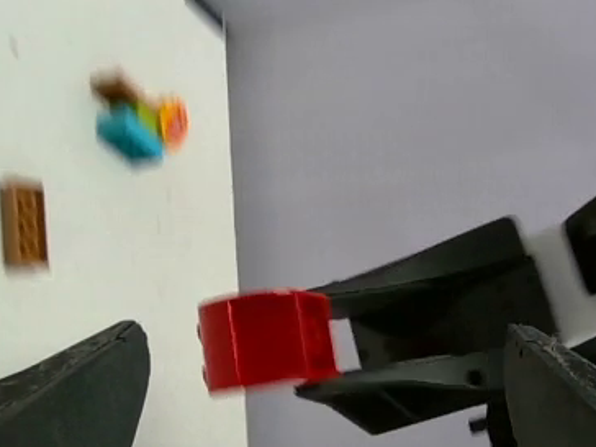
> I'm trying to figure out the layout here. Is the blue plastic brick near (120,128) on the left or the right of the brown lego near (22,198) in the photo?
right
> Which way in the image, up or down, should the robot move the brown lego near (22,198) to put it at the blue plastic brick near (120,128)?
up
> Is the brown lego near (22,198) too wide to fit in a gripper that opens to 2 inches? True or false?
false
